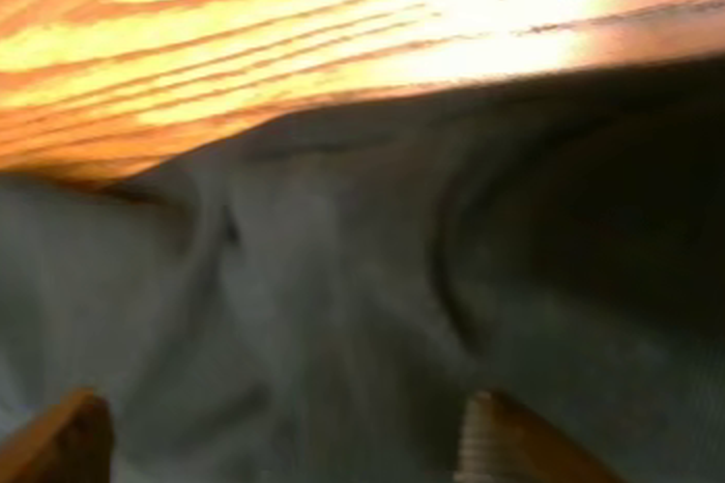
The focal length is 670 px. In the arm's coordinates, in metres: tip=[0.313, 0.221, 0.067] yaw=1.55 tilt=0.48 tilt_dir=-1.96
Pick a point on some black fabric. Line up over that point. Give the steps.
Black fabric: at (630, 243)
Spot straight below the gripper: (385, 301)
Offset right in the image ≈ 0.042 m
Offset up in the image ≈ 0.016 m
Image right, in the arm's axes = (cos(yaw), sin(yaw)) = (cos(1.55), sin(1.55)) = (0.021, 1.000)
Image up, in the arm's axes = (-sin(yaw), cos(yaw)) = (-1.000, 0.021)
Move = offset right × image right + offset up × image up = 0.042 × (0.021, 1.000) + 0.016 × (-1.000, 0.021) = (-0.015, 0.042) m
Goal = tip + move = (0.313, 0.221) + (-0.015, 0.042) = (0.298, 0.263) m
Distance to move = √((-0.015)² + 0.042²) = 0.045 m
Lined up before the move (within 0.02 m)? 0.045 ≥ 0.02, so no
